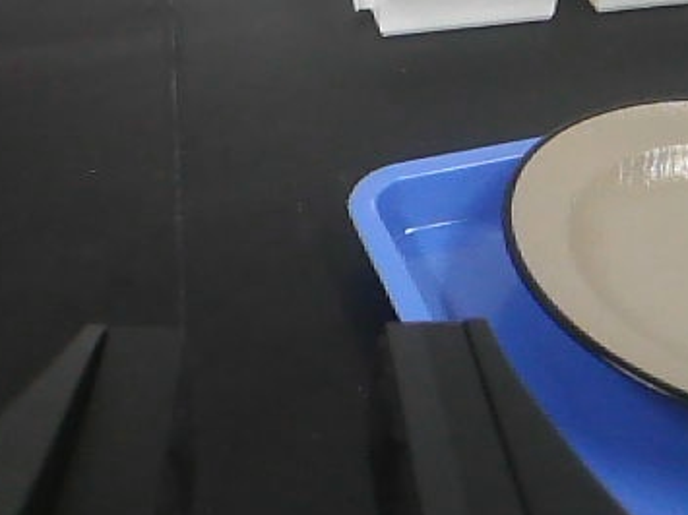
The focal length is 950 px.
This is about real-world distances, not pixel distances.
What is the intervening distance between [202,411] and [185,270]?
0.10 metres

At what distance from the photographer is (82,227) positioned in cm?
53.5

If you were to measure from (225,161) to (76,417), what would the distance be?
49.0 centimetres

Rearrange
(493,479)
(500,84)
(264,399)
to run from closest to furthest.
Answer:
(493,479), (264,399), (500,84)

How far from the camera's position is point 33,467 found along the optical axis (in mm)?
84

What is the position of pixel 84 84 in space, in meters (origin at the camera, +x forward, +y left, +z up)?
(0.651, 0.182, 0.120)

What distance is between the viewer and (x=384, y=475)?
10.7cm

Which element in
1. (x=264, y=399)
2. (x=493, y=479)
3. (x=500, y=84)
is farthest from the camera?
(x=500, y=84)

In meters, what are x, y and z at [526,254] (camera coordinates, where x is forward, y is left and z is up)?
(0.433, -0.081, 0.002)

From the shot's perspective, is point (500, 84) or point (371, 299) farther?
point (500, 84)

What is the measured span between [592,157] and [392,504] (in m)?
0.41

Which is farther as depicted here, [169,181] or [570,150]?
[169,181]

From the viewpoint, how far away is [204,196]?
55.4 cm

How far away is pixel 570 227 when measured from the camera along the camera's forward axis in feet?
1.52

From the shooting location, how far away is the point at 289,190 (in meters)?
0.56

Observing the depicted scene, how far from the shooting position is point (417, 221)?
1.731 ft

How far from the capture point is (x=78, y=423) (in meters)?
0.10

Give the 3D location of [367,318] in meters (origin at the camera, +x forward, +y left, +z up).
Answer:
(0.476, -0.011, -0.030)

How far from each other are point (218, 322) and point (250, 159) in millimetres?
137

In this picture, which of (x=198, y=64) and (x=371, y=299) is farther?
(x=198, y=64)

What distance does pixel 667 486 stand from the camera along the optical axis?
0.40 meters

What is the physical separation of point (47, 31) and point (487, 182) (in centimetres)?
38.2

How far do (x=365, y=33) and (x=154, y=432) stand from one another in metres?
0.63
